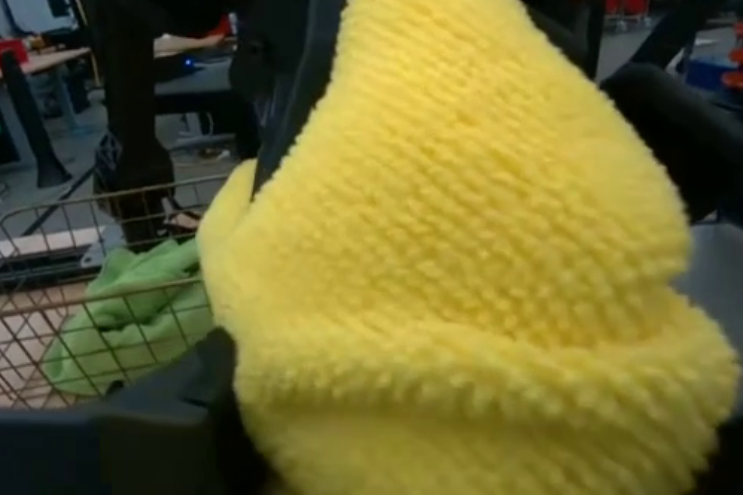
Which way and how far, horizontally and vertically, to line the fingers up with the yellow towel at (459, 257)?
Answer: Right 5 mm, up 31 mm
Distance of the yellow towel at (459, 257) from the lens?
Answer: 63 mm
